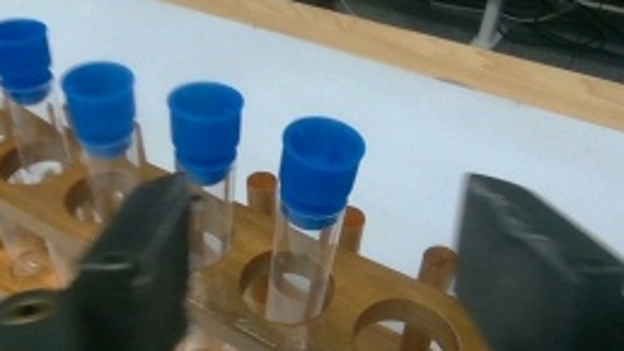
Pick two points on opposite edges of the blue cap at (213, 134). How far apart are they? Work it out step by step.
True size ≈ 1.4 cm
Edge pixels: (172, 134), (238, 134)
Size in the image = 238 - 172 = 66 px
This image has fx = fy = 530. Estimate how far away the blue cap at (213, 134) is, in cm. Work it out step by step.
Depth = focal length * true size / size in the image = 530 * 1.4 / 66 = 11.2 cm
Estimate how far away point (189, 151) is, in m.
0.115
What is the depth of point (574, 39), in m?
1.702
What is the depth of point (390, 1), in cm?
194.2
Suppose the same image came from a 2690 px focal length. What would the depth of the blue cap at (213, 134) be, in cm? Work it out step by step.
Depth = focal length * true size / size in the image = 2690 * 1.4 / 66 = 57.1 cm
